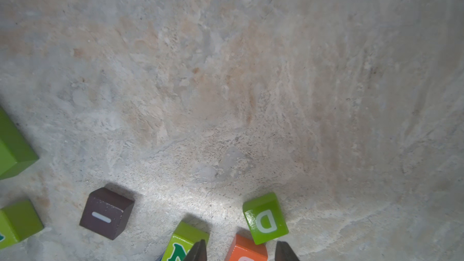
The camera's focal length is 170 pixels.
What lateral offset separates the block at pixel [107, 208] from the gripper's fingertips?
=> 10.9 centimetres left
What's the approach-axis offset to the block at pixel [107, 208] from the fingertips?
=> 4.3 centimetres
